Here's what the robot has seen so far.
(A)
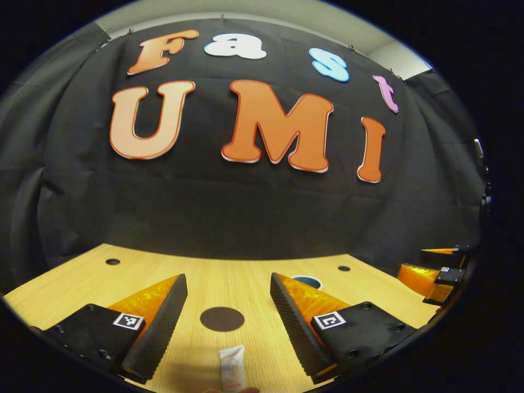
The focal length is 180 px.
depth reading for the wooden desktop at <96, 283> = 22.5 centimeters.
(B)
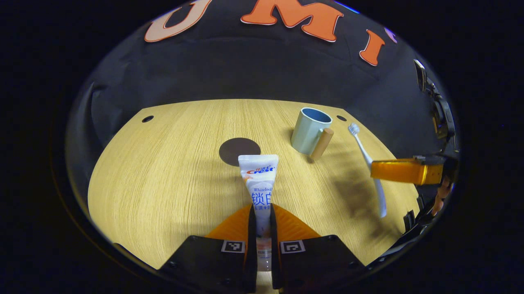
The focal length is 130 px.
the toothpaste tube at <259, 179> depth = 14.0 centimeters.
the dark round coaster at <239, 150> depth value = 30.2 centimeters.
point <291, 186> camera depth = 24.2 centimeters.
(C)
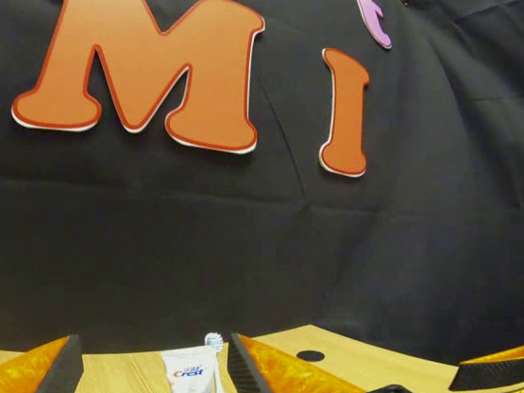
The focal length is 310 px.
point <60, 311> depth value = 36.1 centimeters.
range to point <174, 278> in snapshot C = 48.6 centimeters.
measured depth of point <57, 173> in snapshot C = 34.2 centimeters.
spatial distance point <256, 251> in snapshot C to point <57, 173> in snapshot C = 39.2 centimeters.
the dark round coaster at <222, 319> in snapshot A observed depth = 26.2 centimeters.
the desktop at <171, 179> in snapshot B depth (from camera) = 21.5 centimeters.
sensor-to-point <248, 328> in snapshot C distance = 61.1 centimeters.
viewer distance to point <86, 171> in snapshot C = 36.9 centimeters.
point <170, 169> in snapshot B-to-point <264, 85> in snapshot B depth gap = 27.3 centimeters.
